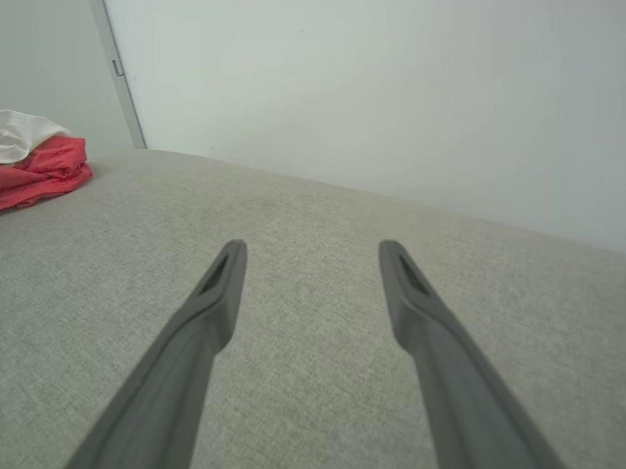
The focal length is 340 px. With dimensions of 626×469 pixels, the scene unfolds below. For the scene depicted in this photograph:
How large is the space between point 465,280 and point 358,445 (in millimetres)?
133

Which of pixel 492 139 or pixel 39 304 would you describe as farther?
pixel 492 139

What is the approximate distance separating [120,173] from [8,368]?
30.4cm

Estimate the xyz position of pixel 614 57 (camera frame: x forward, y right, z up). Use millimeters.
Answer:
(342, 321, 190)

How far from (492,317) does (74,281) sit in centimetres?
27.6

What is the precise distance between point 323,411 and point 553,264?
20.6 centimetres

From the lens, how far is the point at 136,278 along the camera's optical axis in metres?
0.230

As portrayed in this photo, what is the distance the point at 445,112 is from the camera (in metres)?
0.459

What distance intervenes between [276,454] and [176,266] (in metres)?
0.151

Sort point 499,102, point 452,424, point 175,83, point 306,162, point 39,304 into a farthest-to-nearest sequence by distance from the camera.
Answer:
1. point 175,83
2. point 306,162
3. point 499,102
4. point 39,304
5. point 452,424

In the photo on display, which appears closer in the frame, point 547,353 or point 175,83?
point 547,353

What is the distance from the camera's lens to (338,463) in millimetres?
131

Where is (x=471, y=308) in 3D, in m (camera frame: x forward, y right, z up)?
(0.202, 0.095, -0.044)

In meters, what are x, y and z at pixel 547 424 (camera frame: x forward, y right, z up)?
(0.141, 0.101, -0.082)

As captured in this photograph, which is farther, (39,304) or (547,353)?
(39,304)

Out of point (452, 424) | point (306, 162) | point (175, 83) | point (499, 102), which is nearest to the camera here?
point (452, 424)

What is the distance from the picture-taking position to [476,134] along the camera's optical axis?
0.449 meters

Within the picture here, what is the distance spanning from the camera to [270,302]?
0.207 metres

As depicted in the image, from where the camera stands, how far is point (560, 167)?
41.5 centimetres

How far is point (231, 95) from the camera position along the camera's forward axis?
2.163 feet

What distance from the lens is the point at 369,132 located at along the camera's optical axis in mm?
534

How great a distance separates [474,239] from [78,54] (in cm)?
90.2

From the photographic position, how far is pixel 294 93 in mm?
577
